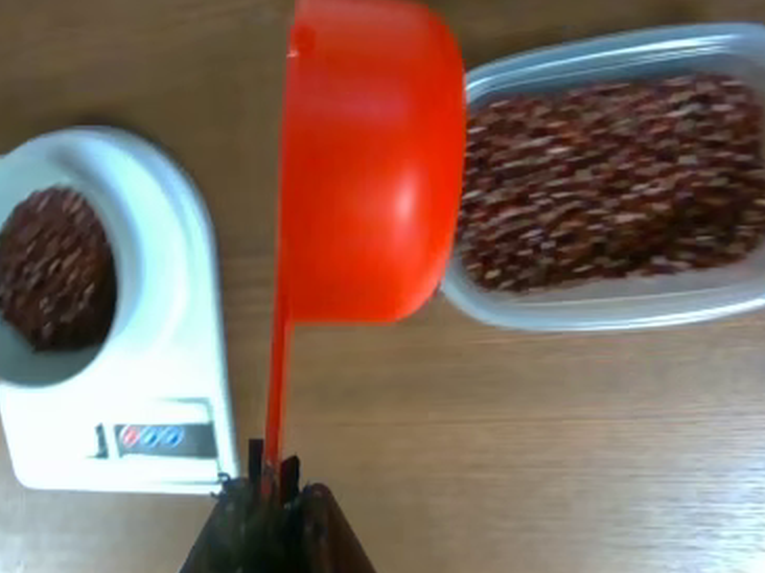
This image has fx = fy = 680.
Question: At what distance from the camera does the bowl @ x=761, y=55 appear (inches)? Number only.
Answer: 10.3

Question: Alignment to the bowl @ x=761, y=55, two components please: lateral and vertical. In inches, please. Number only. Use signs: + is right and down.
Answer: [7.2, -1.5]

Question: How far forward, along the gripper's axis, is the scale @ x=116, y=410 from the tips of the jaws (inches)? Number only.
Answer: 10.6

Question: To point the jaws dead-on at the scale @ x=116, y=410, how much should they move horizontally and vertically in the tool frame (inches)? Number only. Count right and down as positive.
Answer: [-4.2, 7.1]

